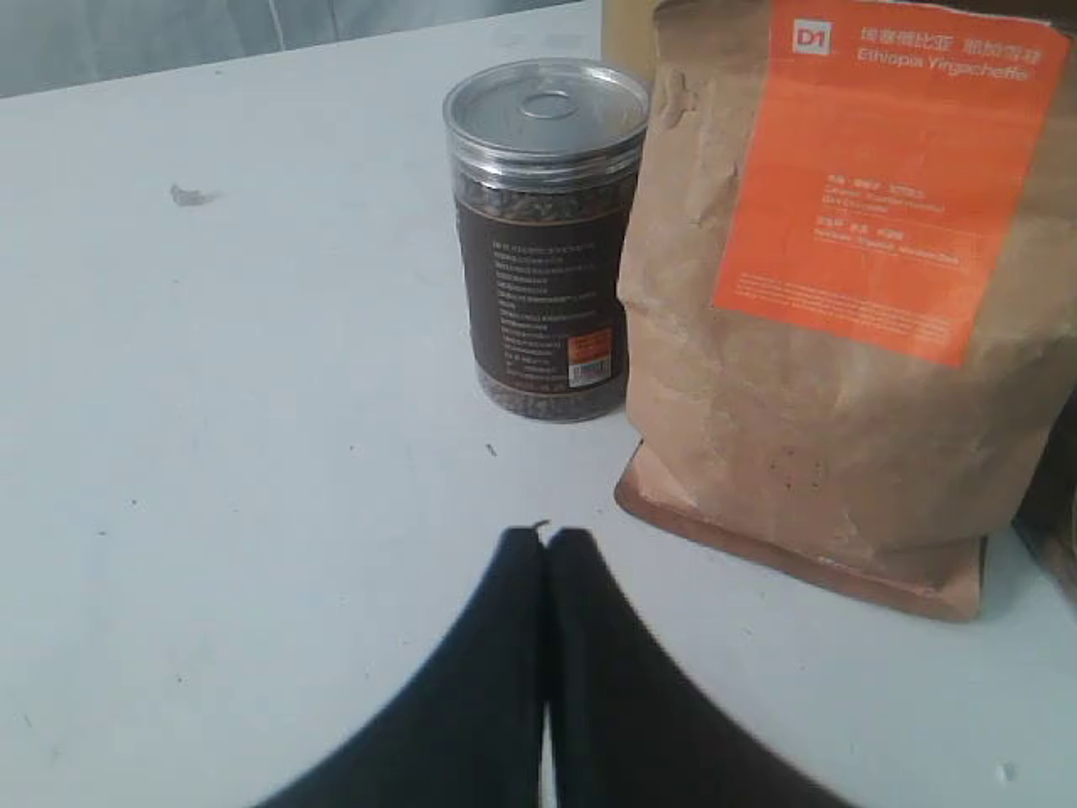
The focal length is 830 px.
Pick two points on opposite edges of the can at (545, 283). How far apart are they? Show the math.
Physical size ≈ 13.5 cm
Endpoints: (545, 59), (545, 419)
Apparent size = 419 − 59 = 360 px
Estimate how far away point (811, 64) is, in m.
0.203
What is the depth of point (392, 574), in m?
0.278
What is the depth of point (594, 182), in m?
0.262
